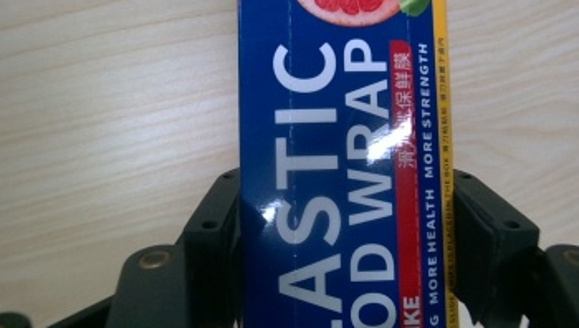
Let me know the depth of the wrap box at (341,138). Answer: around 0.084 metres
Depth to the spot at pixel (217,113), please. Answer: around 0.177 metres
Is the spot at pixel (328,280) more remote from the camera than the spot at pixel (513,25)? Answer: nope
